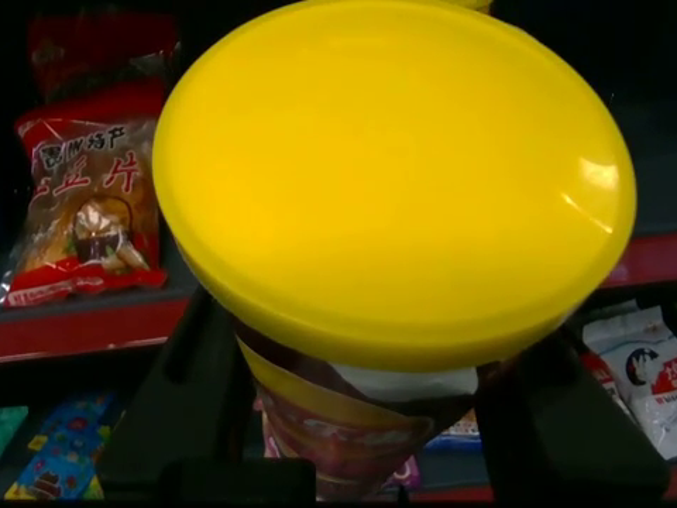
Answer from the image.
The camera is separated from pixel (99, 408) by 79.3 centimetres.
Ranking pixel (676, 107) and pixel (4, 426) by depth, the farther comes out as pixel (4, 426).
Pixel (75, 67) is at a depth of 54.9 centimetres.
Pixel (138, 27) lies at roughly 54.6 centimetres from the camera.
